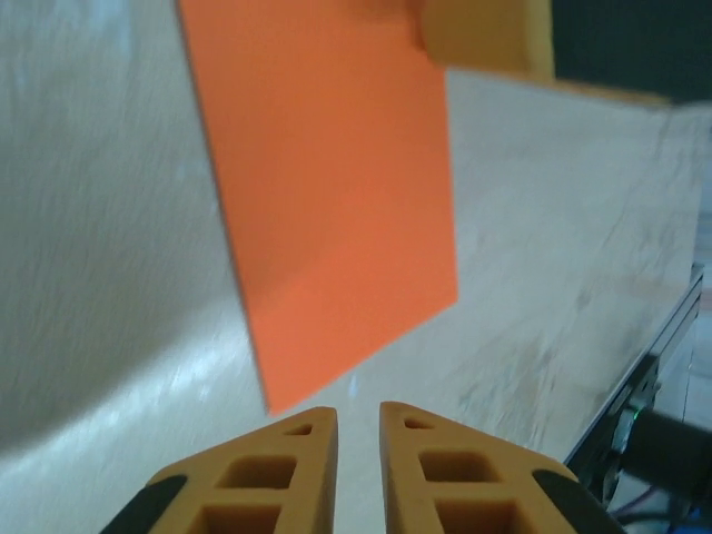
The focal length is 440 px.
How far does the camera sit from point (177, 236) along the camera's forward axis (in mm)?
106

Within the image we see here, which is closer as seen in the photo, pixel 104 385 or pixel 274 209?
pixel 104 385

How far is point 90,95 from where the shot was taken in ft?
0.292

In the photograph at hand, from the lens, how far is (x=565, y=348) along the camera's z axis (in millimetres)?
289

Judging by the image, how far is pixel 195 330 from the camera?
0.371 ft

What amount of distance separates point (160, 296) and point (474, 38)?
0.100 meters

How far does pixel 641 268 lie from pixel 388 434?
394mm

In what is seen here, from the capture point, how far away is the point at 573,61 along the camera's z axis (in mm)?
92

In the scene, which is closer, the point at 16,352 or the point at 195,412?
the point at 16,352

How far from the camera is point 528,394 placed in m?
0.263

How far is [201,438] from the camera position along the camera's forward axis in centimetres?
12.0

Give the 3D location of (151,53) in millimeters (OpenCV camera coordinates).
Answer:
(-44, -47, 95)

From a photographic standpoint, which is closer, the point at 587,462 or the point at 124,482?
the point at 124,482

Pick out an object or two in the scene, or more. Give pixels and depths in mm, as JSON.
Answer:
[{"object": "paper", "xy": [335, 189], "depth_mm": 136}]

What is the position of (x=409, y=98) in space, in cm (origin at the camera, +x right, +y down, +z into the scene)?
(2.0, -5.8, 15.2)

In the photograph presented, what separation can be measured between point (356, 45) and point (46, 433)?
0.427ft

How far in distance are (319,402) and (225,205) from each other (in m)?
0.074

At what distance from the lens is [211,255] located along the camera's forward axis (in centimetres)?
11.3
